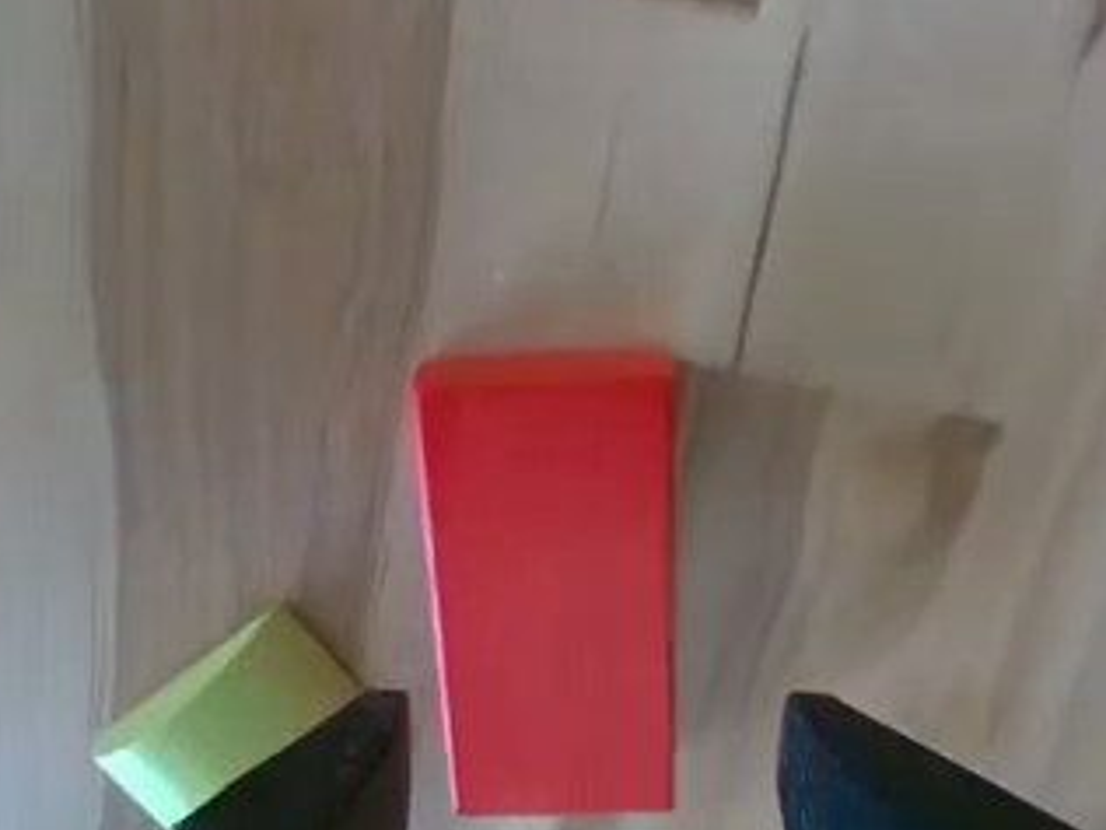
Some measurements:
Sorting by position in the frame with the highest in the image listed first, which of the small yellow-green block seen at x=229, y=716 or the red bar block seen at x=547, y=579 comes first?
The red bar block

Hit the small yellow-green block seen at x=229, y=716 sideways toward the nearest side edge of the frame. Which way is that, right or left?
Left

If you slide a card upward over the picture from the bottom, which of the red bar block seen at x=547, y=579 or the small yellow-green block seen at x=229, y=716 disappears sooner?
The small yellow-green block

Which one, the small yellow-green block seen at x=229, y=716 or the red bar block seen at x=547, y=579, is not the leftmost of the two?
The red bar block

